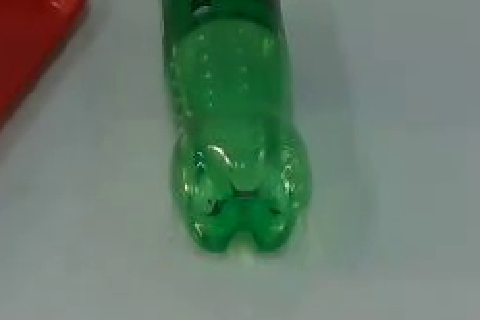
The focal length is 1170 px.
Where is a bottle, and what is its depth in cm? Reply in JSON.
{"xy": [240, 159], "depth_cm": 47.9}
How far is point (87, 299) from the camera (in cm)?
50.1
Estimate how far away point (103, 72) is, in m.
0.600
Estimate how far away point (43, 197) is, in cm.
54.3
